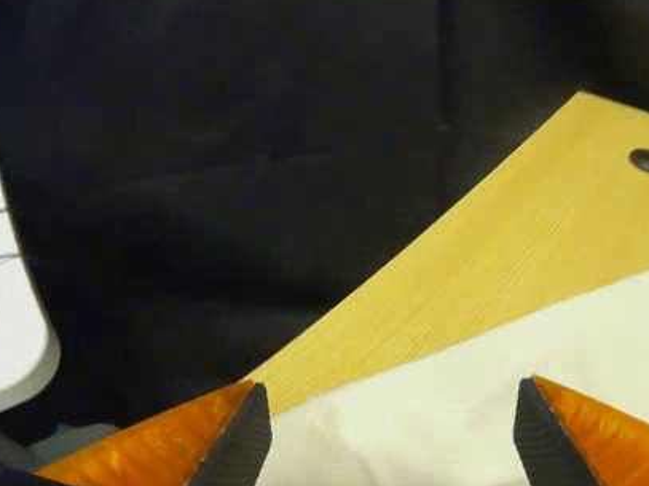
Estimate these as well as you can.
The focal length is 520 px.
Query: Which is closer to the camera if you compare point <295, 391> and the wooden table located at <503, 233>?
Result: point <295, 391>
Query: Compute the depth of point <576, 147> in camera coordinates. Answer in millimeters. Say it as you would aloud.
Result: five hundred thirty-six millimetres
Query: Tell me whether point <581, 341> is closer to the camera than point <597, 286>.
Result: yes
Query: Which one is more in the foreground, point <547, 306> or point <547, 192>?
Result: point <547, 306>
Query: Estimate the distance that separates the wooden table located at <503, 233> and point <576, 147>. Answer in millimeters. Say it as you would aloud.
Result: two hundred ten millimetres
